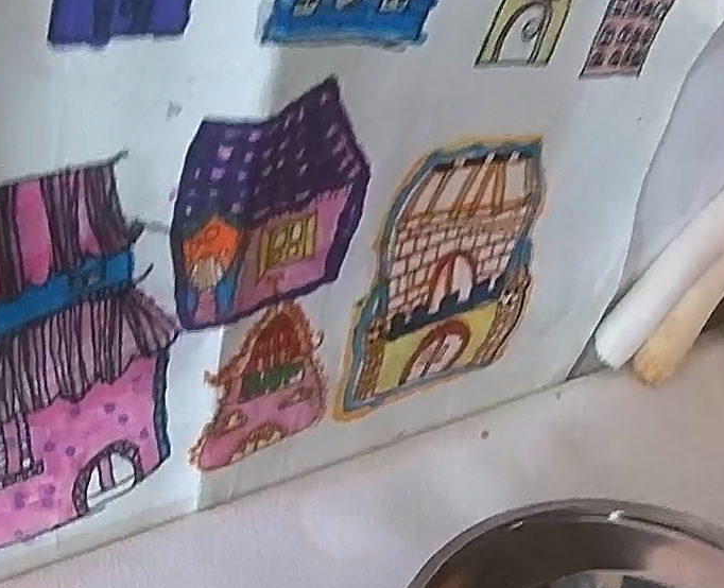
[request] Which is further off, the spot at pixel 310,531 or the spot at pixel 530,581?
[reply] the spot at pixel 310,531
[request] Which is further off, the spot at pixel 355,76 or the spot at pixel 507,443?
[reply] the spot at pixel 507,443
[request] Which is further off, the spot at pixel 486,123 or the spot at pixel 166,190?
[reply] the spot at pixel 486,123
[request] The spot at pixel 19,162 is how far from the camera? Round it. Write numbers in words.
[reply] sixteen centimetres
